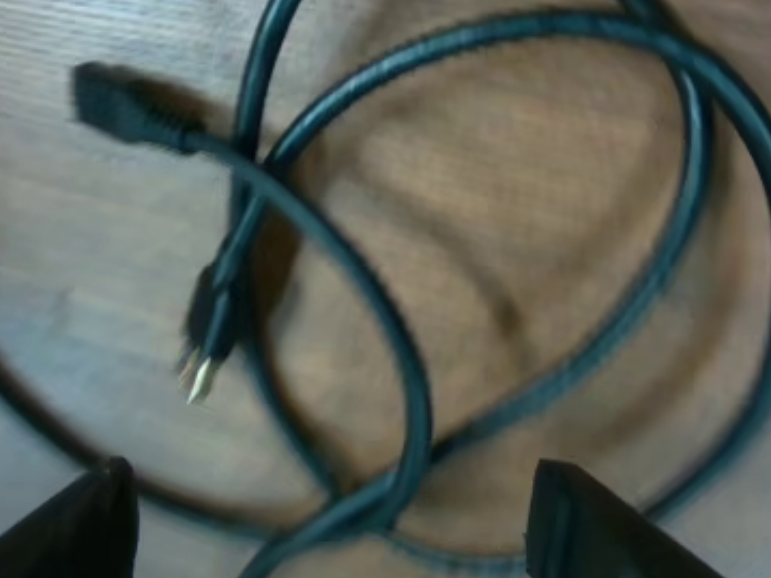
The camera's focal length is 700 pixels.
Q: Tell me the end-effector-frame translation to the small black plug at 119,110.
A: Left 5.4 centimeters, then up 3.0 centimeters, then forward 9.1 centimeters.
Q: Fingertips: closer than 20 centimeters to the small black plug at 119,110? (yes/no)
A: Yes.
